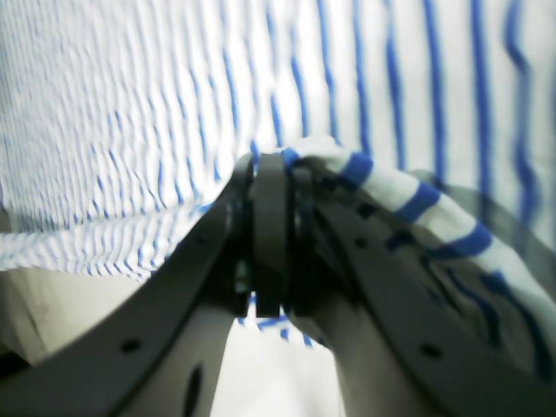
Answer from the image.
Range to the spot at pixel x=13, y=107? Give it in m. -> around 0.469 m
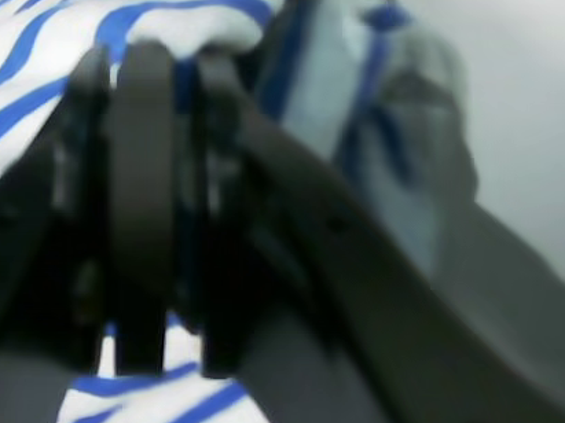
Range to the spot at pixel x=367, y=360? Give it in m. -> around 0.068 m
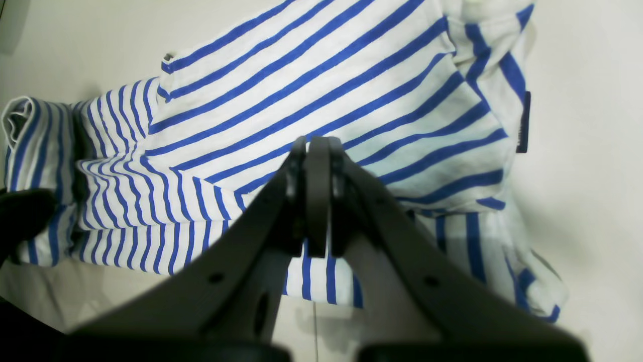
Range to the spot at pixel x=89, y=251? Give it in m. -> around 0.293 m
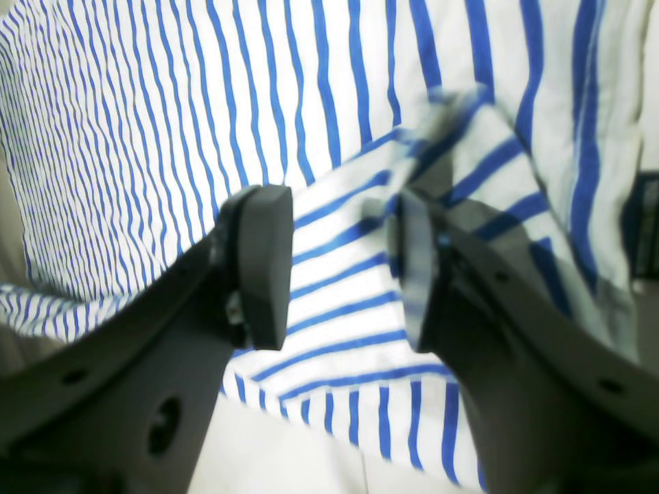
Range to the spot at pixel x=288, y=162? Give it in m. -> around 0.209 m
